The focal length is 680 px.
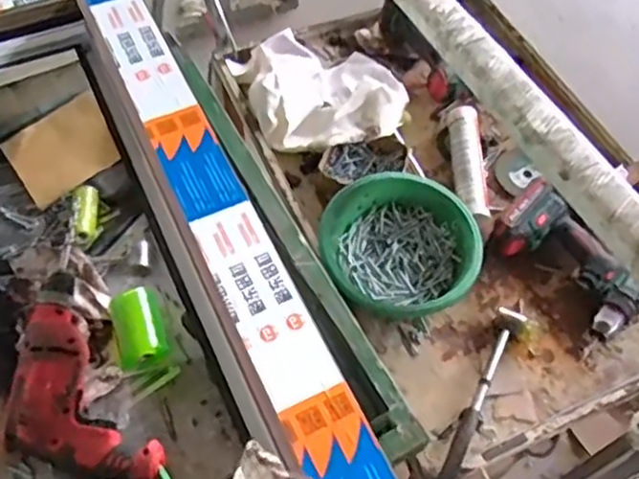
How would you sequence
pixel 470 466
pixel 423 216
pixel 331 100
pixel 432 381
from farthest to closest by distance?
pixel 331 100, pixel 423 216, pixel 432 381, pixel 470 466

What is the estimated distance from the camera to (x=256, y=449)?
368 mm

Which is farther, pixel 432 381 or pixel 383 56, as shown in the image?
pixel 383 56

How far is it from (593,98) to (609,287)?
1.908 meters

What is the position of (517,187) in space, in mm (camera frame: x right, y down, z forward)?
(326, -86, 1110)

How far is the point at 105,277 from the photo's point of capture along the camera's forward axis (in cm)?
89.8

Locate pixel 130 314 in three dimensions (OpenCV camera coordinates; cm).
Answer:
(-23.3, 9.3, 83.3)

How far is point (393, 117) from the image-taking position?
1102mm

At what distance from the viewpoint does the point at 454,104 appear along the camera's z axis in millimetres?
1171

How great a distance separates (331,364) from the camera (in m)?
0.602

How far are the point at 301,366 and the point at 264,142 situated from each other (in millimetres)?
585

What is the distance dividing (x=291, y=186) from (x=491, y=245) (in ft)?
1.081

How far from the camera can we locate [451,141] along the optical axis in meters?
1.132

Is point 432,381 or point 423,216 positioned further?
point 423,216

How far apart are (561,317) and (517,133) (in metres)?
0.292

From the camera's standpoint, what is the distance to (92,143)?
978mm

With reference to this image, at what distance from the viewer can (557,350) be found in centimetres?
95.3

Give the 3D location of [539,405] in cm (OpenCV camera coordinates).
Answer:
(29.4, 22.3, 90.7)

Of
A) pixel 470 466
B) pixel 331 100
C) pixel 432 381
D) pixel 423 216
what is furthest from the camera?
pixel 331 100

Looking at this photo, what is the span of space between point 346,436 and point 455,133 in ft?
2.270

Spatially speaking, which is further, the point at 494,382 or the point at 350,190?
the point at 350,190

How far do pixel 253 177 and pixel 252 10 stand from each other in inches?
55.16

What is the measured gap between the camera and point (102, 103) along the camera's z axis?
2.812ft
